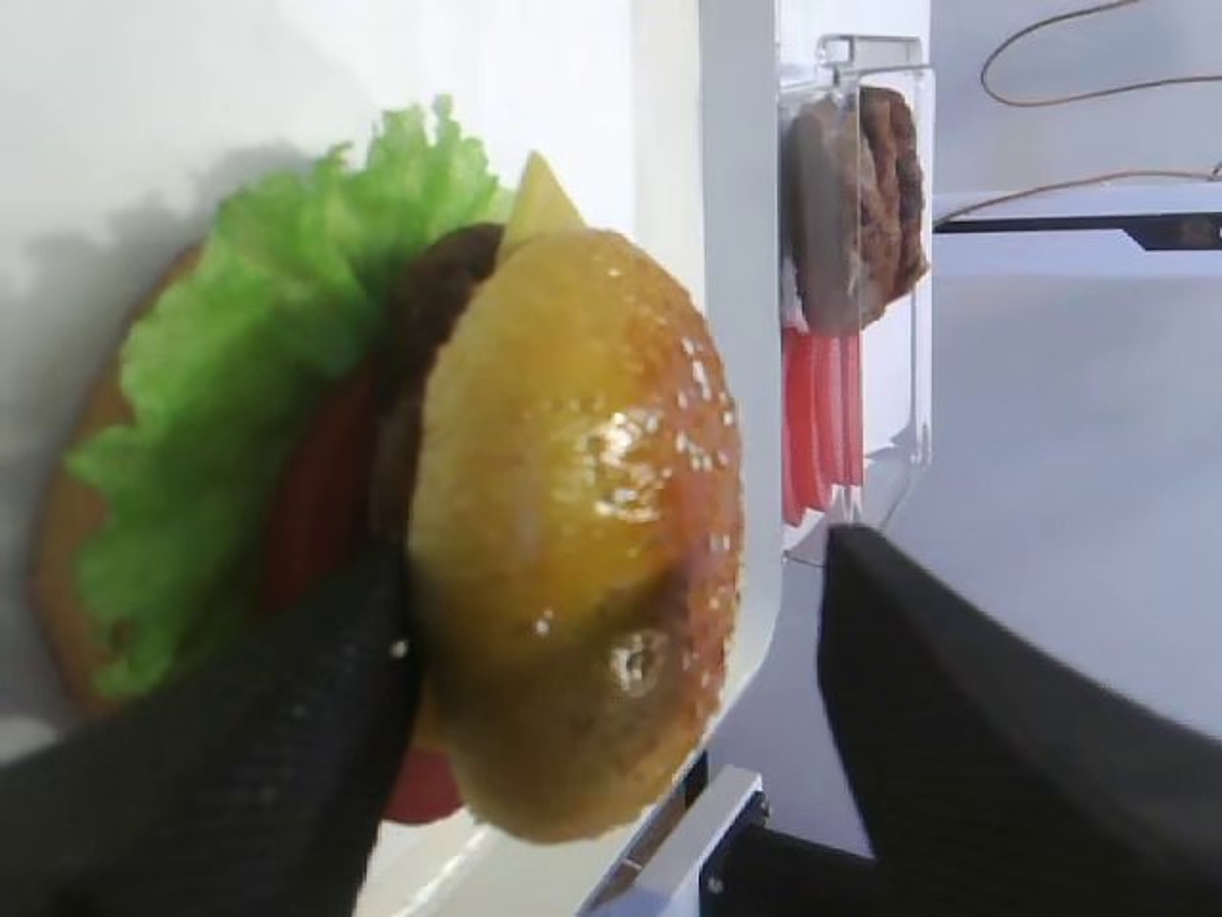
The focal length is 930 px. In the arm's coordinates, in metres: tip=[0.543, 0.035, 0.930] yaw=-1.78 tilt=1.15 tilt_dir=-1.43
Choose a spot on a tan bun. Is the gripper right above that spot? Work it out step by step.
Tan bun: at (575, 539)
Going straight down, the gripper lands at: (621, 630)
Gap right in the picture ≈ -0.013 m
Gap up in the picture ≈ 0.015 m
Picture right, in the arm's axes = (cos(yaw), sin(yaw)) = (cos(-1.78), sin(-1.78)) = (-0.208, -0.978)
Picture up, in the arm's axes = (-sin(yaw), cos(yaw)) = (0.978, -0.208)
Move = gap right * picture right + gap up * picture up = -0.013 * (-0.208, -0.978) + 0.015 * (0.978, -0.208) = (0.017, 0.010) m
Goal = tip + move = (0.543, 0.035) + (0.017, 0.010) = (0.560, 0.045) m
Length of the move = sqrt(0.017^2 + 0.010^2) = 0.01972 m
Lined up (within 0.02 m)? 0.01972 < 0.02, so yes
